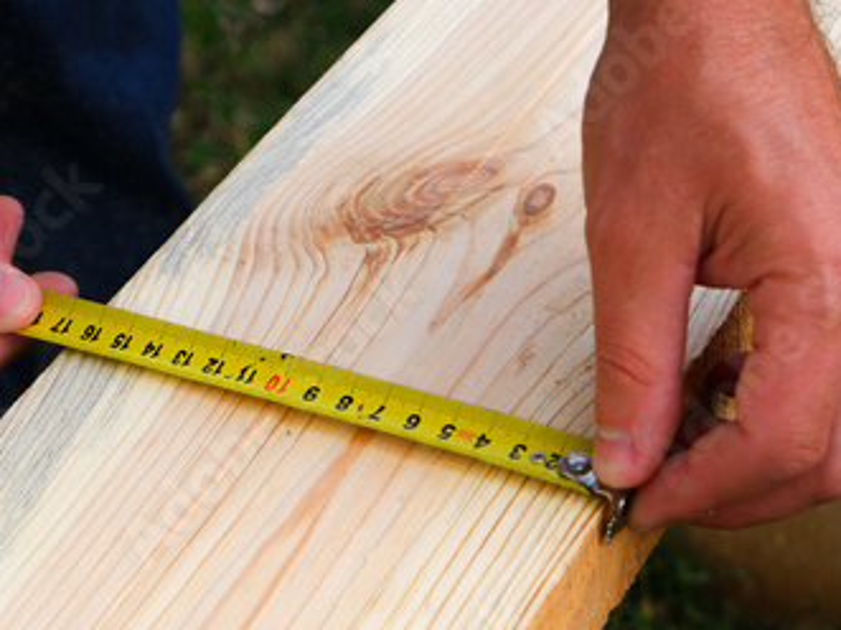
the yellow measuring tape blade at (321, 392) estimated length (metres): 0.17
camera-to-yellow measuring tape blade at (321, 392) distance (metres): 0.53
